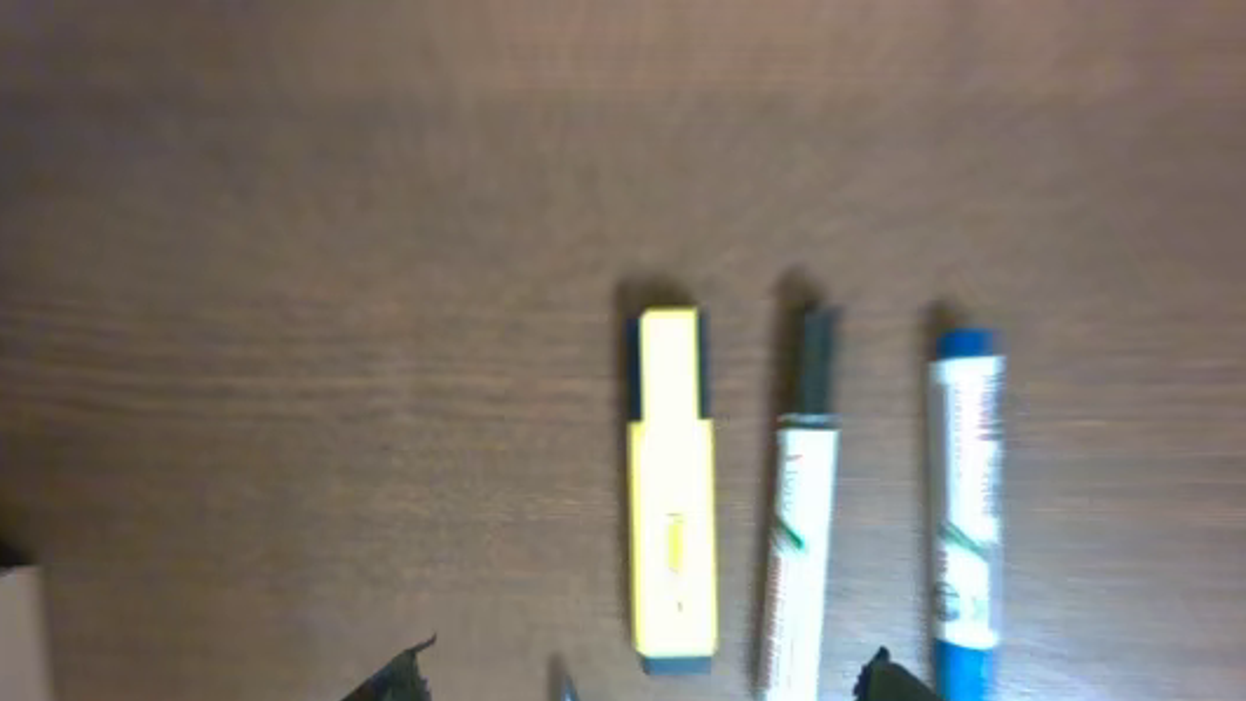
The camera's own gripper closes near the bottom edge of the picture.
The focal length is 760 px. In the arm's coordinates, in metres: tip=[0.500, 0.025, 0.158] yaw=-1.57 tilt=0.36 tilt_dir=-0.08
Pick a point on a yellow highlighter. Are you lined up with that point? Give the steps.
Yellow highlighter: pixel (672, 535)
Where the gripper would land: (636, 498)
Gap right in the image ≈ 0.011 m
Gap up in the image ≈ -0.012 m
Image right, in the arm's axes = (cos(yaw), sin(yaw)) = (cos(-1.57), sin(-1.57)) = (0.001, -1.000)
Image up, in the arm's axes = (-sin(yaw), cos(yaw)) = (1.000, 0.001)
Move = gap right * image right + gap up * image up = 0.011 * (0.001, -1.000) + (-0.012) * (1.000, 0.001) = (-0.012, -0.011) m
Goal = tip + move = (0.500, 0.025) + (-0.012, -0.011) = (0.488, 0.014) m
Length of the move = sqrt((-0.012)^2 + (-0.011)^2) = 0.016 m
Lined up (within 0.02 m)? 0.016 < 0.02, so yes
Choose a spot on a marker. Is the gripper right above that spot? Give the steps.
Marker: pixel (965, 423)
Where the gripper would land: (636, 498)
Gap right in the image ≈ 0.103 m
Gap up in the image ≈ 0.024 m
Image right, in the arm's axes = (cos(yaw), sin(yaw)) = (cos(-1.57), sin(-1.57)) = (0.001, -1.000)
Image up, in the arm's axes = (-sin(yaw), cos(yaw)) = (1.000, 0.001)
Move = gap right * image right + gap up * image up = 0.103 * (0.001, -1.000) + 0.024 * (1.000, 0.001) = (0.024, -0.103) m
Goal = tip + move = (0.500, 0.025) + (0.024, -0.103) = (0.524, -0.078) m
Length of the move = sqrt(0.024^2 + (-0.103)^2) = 0.106 m
Lined up (within 0.02 m)? 0.106 >= 0.02, so no
